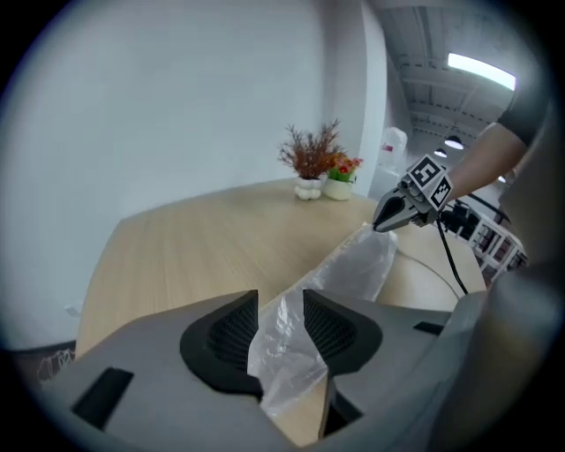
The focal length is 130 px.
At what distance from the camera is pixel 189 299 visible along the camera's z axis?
0.550 feet

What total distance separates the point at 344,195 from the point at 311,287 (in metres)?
0.45

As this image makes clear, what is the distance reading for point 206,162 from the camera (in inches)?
20.76

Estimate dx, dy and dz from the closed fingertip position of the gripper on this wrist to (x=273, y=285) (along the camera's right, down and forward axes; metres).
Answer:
(-0.021, 0.046, 0.093)

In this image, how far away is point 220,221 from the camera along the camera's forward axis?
1.217 feet

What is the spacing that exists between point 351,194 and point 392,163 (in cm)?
111.2

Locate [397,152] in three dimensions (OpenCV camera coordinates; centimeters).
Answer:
(121.6, -75.0, 102.5)

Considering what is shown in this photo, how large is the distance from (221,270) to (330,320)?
21.1cm

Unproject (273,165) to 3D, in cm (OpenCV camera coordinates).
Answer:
(-4.6, -34.5, 74.5)

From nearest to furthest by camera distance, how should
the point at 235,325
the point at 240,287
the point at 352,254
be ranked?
the point at 235,325 < the point at 240,287 < the point at 352,254

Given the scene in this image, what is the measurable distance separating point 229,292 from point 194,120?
2.136 feet

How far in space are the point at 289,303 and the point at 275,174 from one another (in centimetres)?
73.7

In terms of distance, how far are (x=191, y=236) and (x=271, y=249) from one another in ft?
0.70

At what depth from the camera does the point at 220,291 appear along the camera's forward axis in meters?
0.19

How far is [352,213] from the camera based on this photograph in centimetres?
43.2

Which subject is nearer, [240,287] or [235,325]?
[235,325]

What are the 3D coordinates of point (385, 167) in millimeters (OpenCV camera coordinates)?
(1151, -628, 1186)

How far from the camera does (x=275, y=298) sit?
182 mm

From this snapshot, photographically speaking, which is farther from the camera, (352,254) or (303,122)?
(303,122)

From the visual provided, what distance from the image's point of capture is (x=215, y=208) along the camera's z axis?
0.44m

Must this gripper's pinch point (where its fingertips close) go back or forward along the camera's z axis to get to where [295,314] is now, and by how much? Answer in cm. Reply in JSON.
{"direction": "forward", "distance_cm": 5.2}

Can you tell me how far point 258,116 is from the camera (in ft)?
1.85

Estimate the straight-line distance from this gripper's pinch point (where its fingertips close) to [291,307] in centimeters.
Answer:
9.0

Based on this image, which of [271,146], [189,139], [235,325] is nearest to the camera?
[235,325]

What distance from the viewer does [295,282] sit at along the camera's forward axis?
0.21m

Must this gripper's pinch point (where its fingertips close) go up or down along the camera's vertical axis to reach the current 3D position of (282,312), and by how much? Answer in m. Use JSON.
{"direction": "down", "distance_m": 0.069}

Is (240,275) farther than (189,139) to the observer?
No
